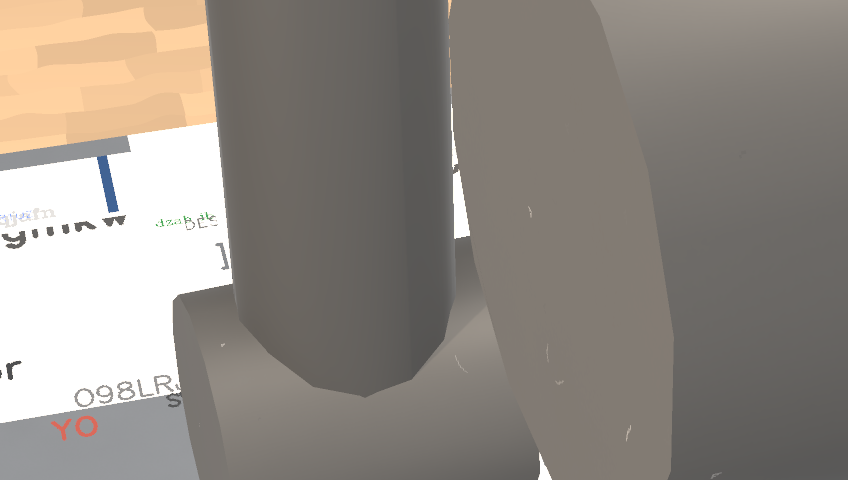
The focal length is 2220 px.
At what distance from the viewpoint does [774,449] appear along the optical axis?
310 millimetres

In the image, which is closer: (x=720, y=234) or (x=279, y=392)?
(x=720, y=234)

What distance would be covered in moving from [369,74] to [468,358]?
0.125 meters

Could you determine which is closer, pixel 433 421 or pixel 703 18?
pixel 703 18

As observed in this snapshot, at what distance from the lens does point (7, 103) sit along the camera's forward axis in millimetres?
2207

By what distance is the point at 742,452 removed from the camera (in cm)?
30.8

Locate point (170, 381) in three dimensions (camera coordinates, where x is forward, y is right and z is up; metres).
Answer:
(1.002, -0.114, -0.064)

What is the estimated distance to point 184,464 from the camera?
38.15 inches

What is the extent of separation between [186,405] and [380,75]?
19.7 centimetres

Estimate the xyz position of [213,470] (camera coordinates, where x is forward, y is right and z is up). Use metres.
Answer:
(0.786, -0.074, -0.081)

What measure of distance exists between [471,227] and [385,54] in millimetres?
302

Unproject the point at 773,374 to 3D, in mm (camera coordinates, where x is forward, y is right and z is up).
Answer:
(303, 48, -18)

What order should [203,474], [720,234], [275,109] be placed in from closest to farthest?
[720,234], [275,109], [203,474]

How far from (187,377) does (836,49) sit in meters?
0.531

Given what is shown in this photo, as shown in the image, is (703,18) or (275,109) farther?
(275,109)

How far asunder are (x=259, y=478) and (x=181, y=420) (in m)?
0.245

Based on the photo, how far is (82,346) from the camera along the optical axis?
3.332 ft

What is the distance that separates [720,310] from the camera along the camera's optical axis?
295 mm

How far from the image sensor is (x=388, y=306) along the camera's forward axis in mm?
736

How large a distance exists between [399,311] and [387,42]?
103 mm

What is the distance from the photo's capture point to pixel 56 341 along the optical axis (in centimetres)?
101.7

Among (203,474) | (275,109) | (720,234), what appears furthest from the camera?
(203,474)

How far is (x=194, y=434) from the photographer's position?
32.36 inches
